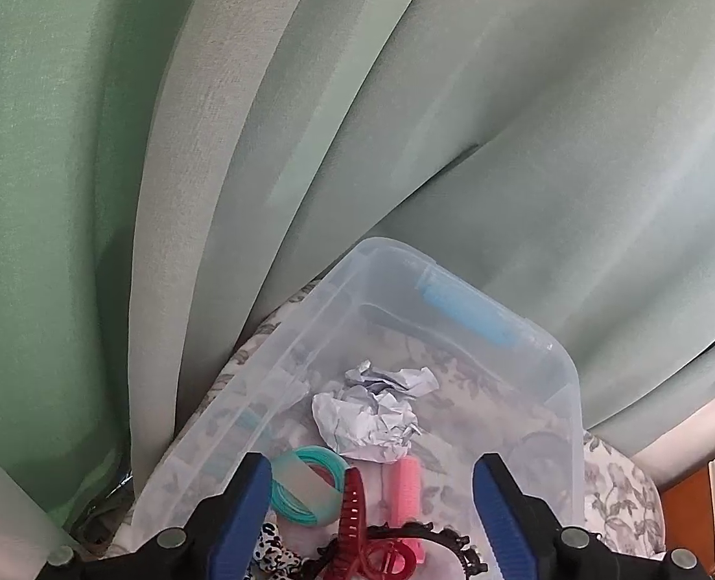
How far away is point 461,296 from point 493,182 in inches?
4.31

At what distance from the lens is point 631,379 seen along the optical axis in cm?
39.1

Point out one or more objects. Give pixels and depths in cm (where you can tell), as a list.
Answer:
- pink roller [411, 490]: 31.3 cm
- clear plastic bin [561, 368]
- leopard-print scrunchie [264, 579]: 21.1 cm
- black beaded headband [472, 565]: 22.0 cm

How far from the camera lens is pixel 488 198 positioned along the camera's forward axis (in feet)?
1.131

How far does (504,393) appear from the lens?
0.340 m

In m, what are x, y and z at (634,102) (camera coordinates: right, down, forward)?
(0.214, -0.162, 0.236)

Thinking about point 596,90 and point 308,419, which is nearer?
point 596,90

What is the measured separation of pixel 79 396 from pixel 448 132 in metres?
0.399

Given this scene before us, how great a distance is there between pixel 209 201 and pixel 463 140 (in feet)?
0.792

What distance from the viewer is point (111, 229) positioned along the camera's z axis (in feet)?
0.749

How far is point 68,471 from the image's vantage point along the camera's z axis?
33.0cm

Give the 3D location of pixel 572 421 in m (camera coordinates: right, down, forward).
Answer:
(0.155, 0.089, 0.245)

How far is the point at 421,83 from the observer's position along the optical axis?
0.281 m

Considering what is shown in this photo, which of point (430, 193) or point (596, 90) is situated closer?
point (596, 90)

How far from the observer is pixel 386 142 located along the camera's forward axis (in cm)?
31.2

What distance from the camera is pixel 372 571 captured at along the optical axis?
241 millimetres

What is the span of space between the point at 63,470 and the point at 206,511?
0.402 metres

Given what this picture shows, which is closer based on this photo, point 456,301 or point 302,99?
point 302,99
